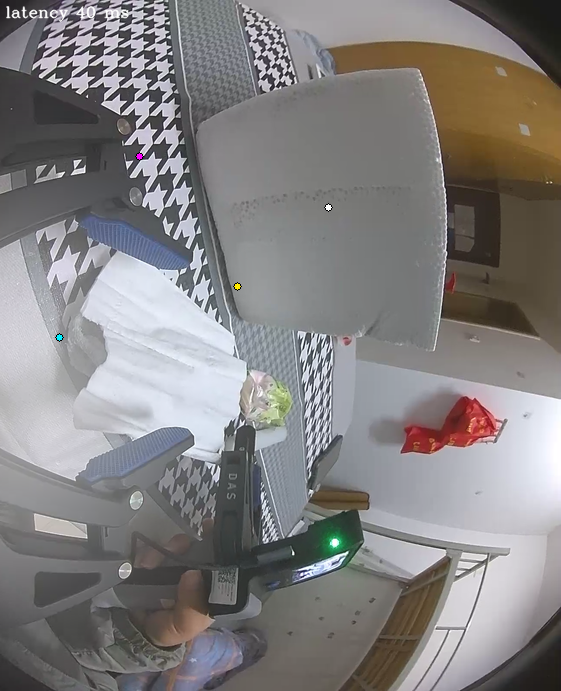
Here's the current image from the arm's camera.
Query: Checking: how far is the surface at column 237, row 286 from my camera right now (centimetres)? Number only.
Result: 21
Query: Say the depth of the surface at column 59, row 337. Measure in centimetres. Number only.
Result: 11
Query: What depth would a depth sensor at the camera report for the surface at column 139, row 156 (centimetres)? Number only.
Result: 12
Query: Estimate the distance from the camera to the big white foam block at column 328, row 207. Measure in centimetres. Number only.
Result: 14
